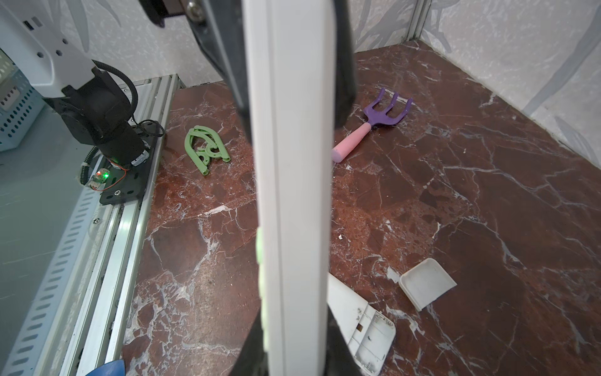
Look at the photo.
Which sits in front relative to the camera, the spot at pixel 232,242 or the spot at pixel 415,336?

the spot at pixel 415,336

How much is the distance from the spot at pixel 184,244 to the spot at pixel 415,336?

31.5 cm

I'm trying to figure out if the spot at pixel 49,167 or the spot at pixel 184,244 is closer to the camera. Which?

the spot at pixel 184,244

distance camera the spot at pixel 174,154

42.6 cm

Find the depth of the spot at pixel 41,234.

34.6 cm

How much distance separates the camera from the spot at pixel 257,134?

4.2 cm

